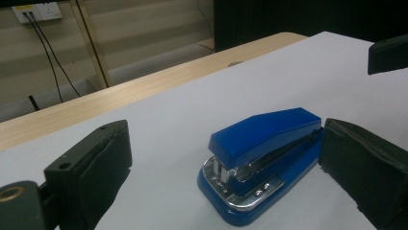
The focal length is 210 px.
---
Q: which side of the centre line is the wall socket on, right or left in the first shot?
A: left
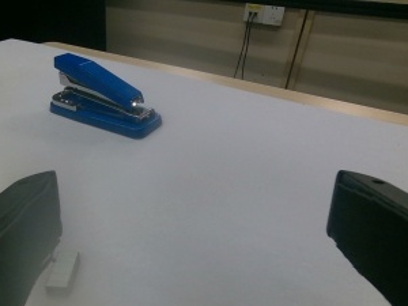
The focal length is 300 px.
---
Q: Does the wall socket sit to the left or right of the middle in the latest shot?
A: right
